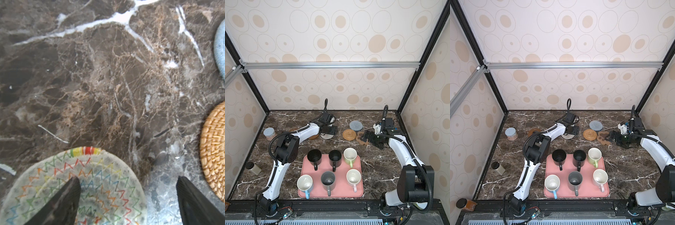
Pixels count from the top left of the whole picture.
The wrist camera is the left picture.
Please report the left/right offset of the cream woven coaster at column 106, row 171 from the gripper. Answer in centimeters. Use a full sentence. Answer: In the left-right direction, the cream woven coaster at column 106, row 171 is displaced from the claw by 1.7 cm to the left.
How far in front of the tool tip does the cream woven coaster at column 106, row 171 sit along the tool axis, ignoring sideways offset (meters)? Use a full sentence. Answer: Depth-wise, along the approach, the cream woven coaster at column 106, row 171 lies in front of the fingers by 0.011 m.
